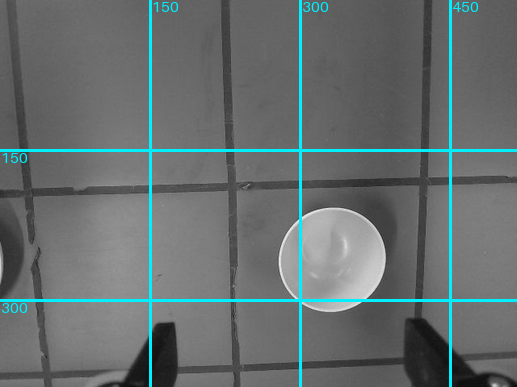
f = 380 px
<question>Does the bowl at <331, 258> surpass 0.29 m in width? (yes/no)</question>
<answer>No.</answer>
